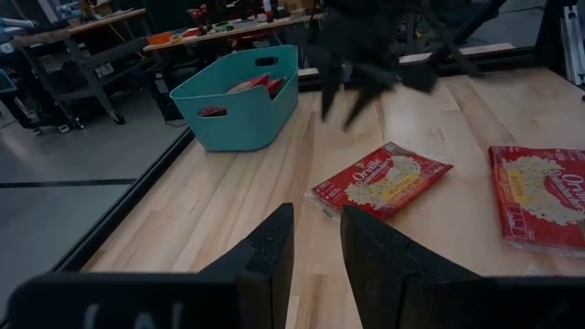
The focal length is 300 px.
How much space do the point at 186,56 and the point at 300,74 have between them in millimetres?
2572

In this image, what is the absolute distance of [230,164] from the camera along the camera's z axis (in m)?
0.516

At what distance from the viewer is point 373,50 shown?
1.044ft

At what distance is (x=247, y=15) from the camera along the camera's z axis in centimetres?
294.3

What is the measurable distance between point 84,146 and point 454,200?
3.386 metres

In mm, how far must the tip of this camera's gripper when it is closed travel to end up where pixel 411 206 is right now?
280

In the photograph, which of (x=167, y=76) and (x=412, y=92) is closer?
(x=412, y=92)

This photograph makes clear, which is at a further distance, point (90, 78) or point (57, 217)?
point (90, 78)

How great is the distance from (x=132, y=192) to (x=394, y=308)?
0.492 metres

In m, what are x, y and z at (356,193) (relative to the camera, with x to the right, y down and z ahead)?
(0.078, 0.033, 0.377)

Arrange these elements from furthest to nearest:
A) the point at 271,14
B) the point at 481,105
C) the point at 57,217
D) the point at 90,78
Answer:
the point at 90,78 > the point at 271,14 > the point at 57,217 > the point at 481,105

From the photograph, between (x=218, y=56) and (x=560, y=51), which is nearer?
(x=560, y=51)

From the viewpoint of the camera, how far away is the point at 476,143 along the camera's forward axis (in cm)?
43.2

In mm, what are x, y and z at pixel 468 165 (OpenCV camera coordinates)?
(234, -2, 397)

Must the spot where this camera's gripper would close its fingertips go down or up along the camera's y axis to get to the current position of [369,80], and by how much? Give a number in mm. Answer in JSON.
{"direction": "up", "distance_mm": 116}

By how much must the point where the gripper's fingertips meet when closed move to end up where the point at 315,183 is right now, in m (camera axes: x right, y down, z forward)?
(0.020, 0.004, 0.320)

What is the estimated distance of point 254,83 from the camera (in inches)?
22.97

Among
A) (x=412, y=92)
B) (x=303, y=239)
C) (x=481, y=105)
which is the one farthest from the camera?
(x=412, y=92)

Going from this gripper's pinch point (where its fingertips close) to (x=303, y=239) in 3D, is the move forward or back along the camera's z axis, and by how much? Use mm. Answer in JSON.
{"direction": "forward", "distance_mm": 235}

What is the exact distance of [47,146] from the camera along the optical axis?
3.059 meters

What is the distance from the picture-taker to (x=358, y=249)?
0.084m

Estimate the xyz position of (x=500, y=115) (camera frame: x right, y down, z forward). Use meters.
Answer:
(0.338, -0.085, 0.481)

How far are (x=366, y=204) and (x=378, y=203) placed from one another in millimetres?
14

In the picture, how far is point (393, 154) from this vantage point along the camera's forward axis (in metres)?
0.423

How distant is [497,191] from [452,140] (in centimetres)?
13.5

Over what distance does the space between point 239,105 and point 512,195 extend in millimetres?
382

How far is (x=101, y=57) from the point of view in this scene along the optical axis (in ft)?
10.045
